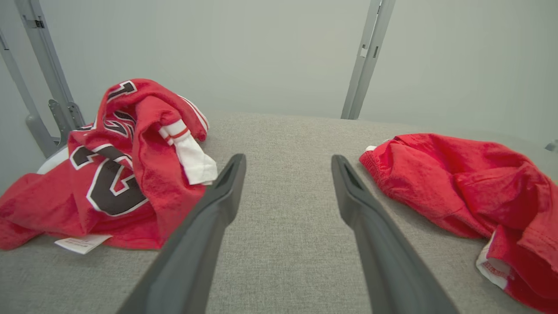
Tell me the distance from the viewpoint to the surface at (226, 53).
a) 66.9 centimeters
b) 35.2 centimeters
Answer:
a) 66.9 centimeters
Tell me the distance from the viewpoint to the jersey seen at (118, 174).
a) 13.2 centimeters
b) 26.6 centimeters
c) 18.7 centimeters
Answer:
c) 18.7 centimeters
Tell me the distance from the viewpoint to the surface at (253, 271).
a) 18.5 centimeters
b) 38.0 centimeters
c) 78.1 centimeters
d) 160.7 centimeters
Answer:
a) 18.5 centimeters
